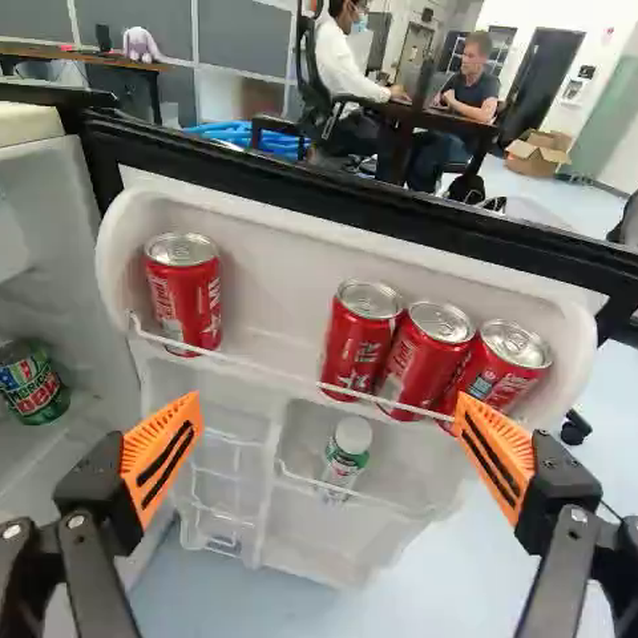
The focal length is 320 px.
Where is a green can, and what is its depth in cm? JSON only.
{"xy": [19, 368], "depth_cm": 38.2}
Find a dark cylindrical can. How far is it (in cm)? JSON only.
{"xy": [181, 262], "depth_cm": 24.8}
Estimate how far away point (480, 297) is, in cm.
26.5
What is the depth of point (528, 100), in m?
5.468
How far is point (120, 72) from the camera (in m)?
2.263
